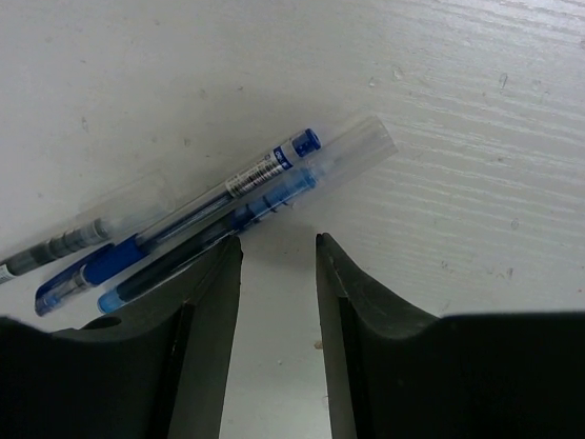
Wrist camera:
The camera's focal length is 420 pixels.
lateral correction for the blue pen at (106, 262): left
